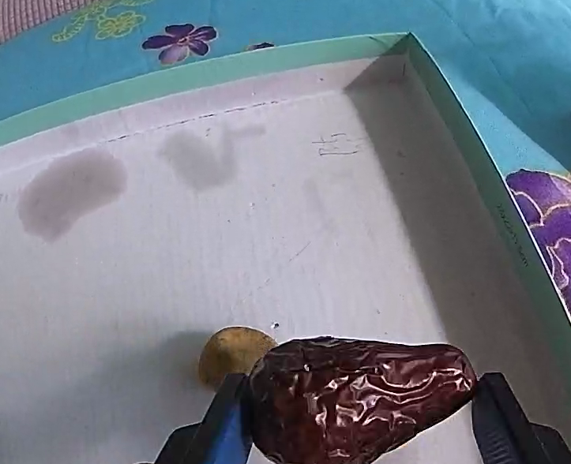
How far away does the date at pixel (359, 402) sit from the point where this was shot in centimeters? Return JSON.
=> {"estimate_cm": 10.1}
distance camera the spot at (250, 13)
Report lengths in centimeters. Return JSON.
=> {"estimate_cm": 29.4}
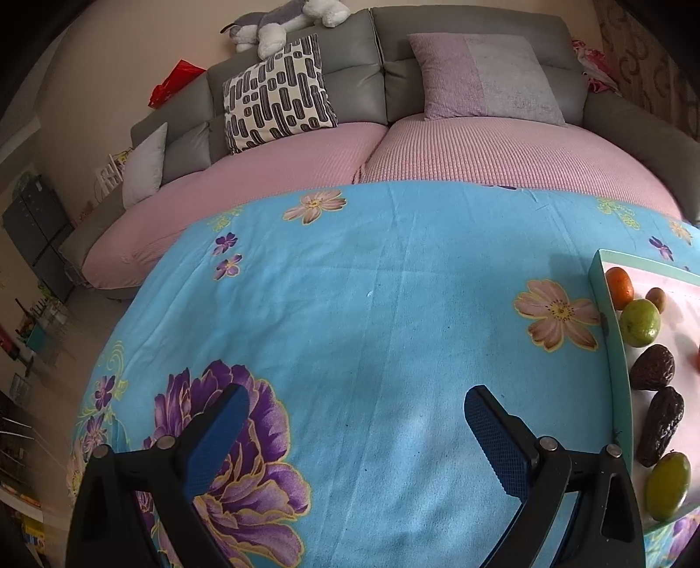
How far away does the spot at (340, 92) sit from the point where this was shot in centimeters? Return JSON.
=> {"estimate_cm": 68.3}
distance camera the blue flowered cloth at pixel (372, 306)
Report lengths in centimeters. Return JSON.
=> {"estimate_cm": 22.1}
